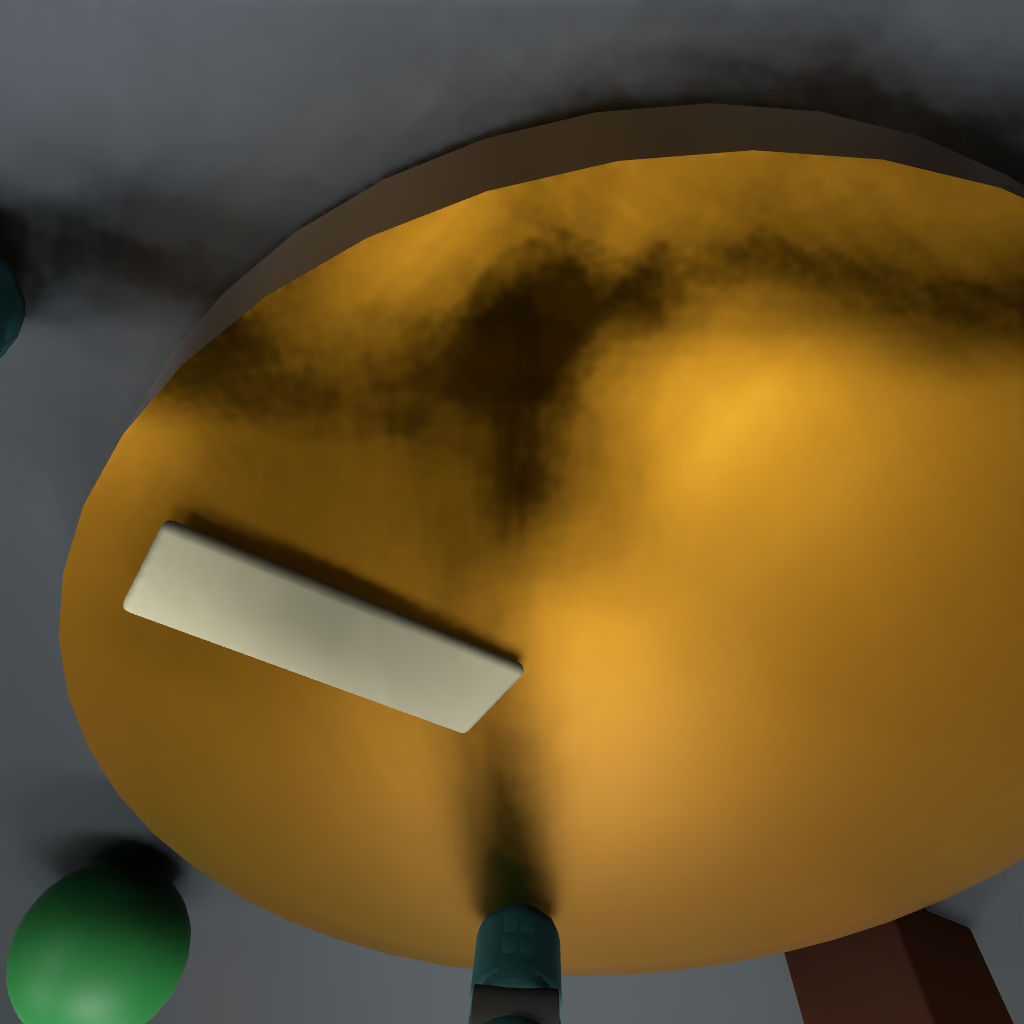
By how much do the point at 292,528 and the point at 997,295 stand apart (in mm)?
111

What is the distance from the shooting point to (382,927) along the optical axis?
0.223 m

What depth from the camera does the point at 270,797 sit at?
183mm

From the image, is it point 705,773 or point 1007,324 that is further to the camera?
point 705,773

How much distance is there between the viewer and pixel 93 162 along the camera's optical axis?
0.134 meters

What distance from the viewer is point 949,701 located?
169 millimetres

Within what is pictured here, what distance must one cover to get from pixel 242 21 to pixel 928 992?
1.056ft

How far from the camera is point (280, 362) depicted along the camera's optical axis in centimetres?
12.0

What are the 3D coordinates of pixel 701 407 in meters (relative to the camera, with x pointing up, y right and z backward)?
(0.016, 0.028, -0.124)

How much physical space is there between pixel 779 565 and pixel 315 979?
0.906 feet

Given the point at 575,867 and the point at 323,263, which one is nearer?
the point at 323,263

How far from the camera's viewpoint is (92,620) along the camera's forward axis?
15.2cm

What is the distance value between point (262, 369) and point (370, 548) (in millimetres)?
35

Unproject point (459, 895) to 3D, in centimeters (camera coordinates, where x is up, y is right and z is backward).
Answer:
(-9.7, -1.3, -21.2)

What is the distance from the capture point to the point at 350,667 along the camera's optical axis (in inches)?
5.93

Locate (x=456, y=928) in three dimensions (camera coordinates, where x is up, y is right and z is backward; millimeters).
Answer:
(-112, -15, -224)

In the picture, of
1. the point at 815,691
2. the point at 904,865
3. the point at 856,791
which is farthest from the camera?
the point at 904,865

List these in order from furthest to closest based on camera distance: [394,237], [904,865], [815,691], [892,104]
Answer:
[904,865]
[815,691]
[892,104]
[394,237]

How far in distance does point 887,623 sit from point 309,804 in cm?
12.6

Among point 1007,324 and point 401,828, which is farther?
point 401,828

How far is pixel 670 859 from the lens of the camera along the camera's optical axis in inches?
8.00

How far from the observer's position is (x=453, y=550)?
140mm

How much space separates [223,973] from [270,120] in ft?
1.014
